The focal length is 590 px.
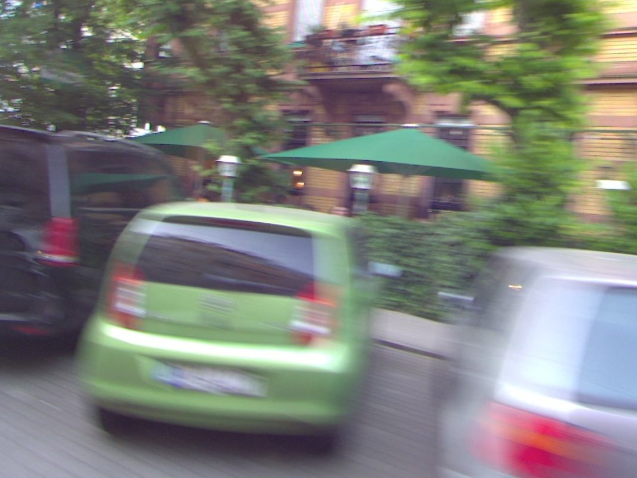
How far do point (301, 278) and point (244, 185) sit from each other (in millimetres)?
9224

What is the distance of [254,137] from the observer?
12.5 meters

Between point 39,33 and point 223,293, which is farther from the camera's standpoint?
point 39,33

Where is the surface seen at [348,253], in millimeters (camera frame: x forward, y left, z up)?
(4003, -210, -97)

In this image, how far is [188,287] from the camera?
11.8 ft

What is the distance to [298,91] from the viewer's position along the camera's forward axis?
13.0 meters

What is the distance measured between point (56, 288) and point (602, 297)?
13.7 ft

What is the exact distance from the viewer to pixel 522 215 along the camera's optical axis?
24.1ft

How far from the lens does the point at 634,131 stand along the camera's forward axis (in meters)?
9.45

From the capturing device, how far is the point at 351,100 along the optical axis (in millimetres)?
14762

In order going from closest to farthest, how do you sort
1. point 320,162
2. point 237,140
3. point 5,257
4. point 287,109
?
point 5,257 < point 237,140 < point 320,162 < point 287,109

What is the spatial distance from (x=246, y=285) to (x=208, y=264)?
0.36 meters

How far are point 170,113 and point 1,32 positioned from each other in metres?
6.00

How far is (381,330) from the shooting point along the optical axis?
716 centimetres

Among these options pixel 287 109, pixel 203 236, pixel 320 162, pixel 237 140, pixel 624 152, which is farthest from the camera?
pixel 287 109

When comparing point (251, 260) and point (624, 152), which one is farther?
point (624, 152)

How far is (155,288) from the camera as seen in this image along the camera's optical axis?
361 centimetres

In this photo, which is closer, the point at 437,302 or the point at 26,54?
the point at 437,302

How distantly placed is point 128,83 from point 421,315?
11137 millimetres

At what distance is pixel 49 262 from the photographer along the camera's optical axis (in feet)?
16.2

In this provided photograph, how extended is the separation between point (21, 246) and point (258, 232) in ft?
7.07

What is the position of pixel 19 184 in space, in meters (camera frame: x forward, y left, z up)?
(4.89, 2.23, 0.40)

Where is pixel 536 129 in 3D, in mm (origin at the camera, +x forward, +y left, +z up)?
(7431, -2857, 1395)
